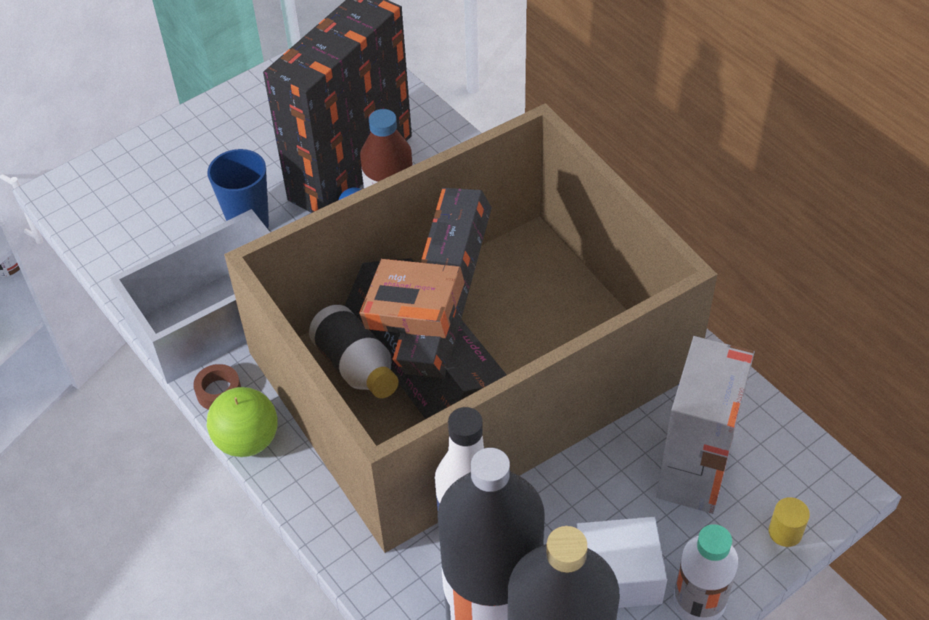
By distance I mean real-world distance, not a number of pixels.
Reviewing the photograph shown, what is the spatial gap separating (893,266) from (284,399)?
0.809m

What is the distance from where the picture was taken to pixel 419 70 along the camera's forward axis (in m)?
3.016

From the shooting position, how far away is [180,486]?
7.697 feet

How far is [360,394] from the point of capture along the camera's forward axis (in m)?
1.437

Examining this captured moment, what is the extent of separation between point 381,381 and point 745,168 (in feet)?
2.437

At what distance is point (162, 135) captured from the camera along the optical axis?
1.701 m

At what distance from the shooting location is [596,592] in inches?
39.48

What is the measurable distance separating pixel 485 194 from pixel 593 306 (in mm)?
178

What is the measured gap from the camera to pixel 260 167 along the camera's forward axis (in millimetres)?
1546

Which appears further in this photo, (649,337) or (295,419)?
(295,419)

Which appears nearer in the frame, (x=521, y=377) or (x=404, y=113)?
(x=521, y=377)

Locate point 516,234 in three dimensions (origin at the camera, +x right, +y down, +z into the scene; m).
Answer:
(0.062, -0.090, 1.575)

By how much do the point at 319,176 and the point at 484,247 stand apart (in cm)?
21.2

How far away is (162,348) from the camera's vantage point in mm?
1411

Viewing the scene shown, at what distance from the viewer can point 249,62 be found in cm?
261.6

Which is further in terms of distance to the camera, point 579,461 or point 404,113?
point 404,113

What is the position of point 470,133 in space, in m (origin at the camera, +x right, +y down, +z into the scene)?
(0.008, -0.227, 1.689)
